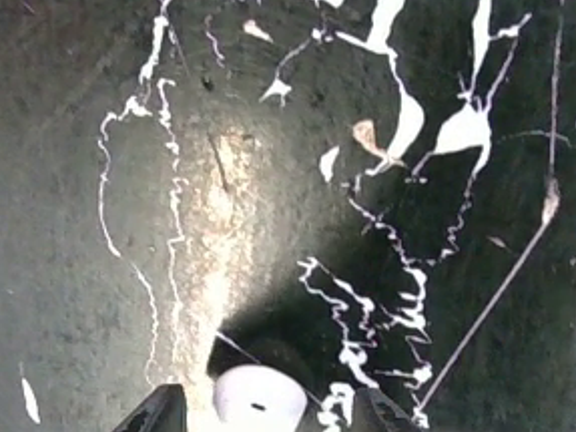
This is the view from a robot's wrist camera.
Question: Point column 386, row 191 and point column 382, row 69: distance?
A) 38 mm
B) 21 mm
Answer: B

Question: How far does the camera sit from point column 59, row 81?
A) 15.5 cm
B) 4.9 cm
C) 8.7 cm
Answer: A

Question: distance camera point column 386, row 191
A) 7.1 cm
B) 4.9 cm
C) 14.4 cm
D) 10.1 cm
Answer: C

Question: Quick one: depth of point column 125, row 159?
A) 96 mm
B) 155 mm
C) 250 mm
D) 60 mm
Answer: B

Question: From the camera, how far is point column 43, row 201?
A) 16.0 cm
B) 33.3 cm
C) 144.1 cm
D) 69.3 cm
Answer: A

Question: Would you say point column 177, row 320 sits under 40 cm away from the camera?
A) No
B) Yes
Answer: B

